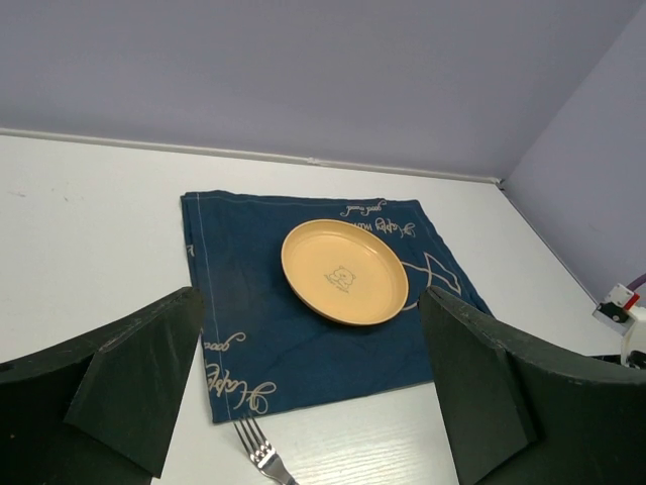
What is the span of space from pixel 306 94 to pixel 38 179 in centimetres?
44.1

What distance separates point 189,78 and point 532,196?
2.705 feet

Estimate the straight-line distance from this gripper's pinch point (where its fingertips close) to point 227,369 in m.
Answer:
0.330

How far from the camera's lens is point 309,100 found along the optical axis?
72.3cm

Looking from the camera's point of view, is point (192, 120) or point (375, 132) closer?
point (192, 120)

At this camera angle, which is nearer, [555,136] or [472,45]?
[472,45]

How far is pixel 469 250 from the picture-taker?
0.761 meters

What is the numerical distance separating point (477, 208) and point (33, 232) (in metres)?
0.812

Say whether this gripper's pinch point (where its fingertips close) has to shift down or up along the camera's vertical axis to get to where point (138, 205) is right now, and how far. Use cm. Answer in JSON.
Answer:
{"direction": "up", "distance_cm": 7.8}

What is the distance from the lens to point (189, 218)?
1.909 ft

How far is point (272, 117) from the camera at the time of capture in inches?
28.63

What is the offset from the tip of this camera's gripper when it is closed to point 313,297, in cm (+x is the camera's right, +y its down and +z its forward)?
(-1.1, 5.2, 39.9)

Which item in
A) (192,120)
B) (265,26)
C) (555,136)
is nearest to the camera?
(265,26)

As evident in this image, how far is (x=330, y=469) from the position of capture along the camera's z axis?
1.332 ft

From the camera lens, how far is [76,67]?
57.8cm

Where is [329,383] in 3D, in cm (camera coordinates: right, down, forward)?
(0.5, 16.1, 46.9)

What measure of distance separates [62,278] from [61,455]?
0.464m

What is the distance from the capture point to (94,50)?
56.7 cm

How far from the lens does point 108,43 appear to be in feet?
1.859

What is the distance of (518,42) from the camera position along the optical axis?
749 mm

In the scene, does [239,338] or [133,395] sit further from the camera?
[239,338]

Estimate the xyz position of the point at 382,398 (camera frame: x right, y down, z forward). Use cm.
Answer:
(6.9, 18.4, 48.2)

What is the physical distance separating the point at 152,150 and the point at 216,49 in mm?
200

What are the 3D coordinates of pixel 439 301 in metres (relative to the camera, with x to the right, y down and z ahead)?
(0.037, 0.017, 0.127)

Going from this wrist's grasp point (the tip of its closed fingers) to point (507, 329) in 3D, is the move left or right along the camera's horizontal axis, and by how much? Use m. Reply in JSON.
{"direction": "right", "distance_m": 0.051}

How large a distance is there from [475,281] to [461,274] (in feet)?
0.104

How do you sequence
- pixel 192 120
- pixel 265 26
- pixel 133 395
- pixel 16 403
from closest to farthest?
pixel 16 403, pixel 133 395, pixel 265 26, pixel 192 120
